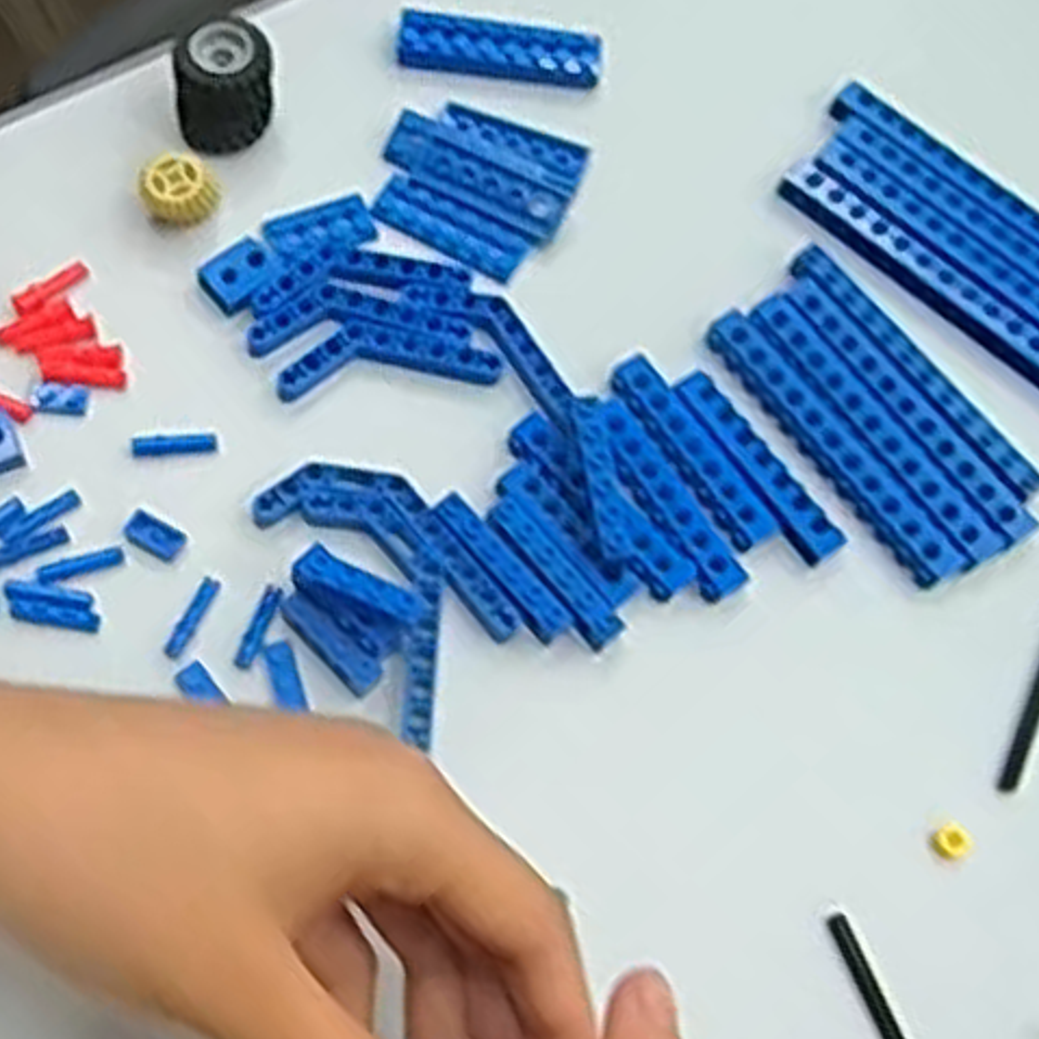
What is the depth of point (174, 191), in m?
0.422
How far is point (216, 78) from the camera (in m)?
0.426
